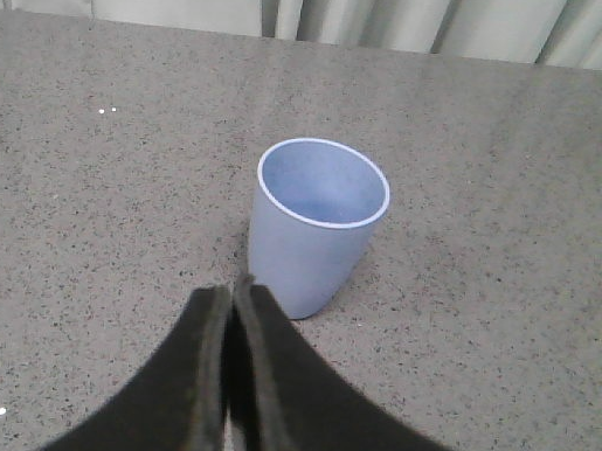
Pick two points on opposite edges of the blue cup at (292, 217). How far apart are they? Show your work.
Physical size ~ 7.1 cm
Opposite edges: (255, 197), (361, 255)
Size in pixels = sqrt((361 - 255)**2 + (255 - 197)**2) = 121 px
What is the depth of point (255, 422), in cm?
8.0
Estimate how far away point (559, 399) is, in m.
0.367
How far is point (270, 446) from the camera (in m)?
0.068
